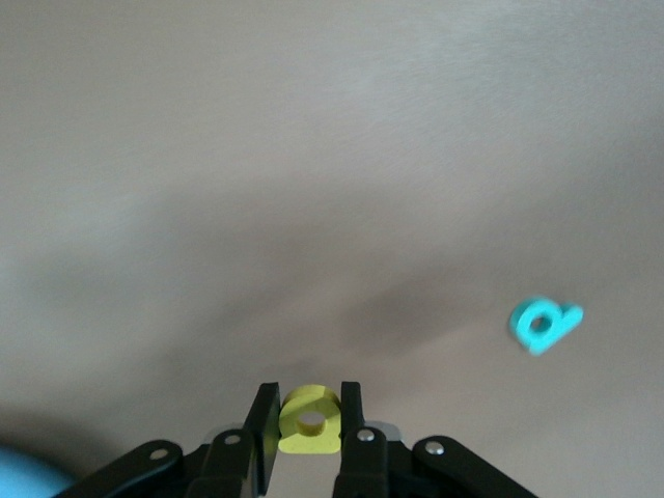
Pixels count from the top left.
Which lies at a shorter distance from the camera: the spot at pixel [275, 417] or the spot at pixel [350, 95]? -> The spot at pixel [275, 417] is nearer.
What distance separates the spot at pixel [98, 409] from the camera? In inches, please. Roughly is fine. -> 8 in or so.
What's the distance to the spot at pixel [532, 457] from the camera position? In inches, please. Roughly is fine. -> I'd say 9 in.
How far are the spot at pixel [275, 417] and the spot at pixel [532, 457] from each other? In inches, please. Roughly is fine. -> That's roughly 7 in.
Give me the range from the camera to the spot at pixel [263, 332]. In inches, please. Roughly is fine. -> It's roughly 8 in from the lens.
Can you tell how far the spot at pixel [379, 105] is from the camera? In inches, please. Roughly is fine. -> That's 7 in.
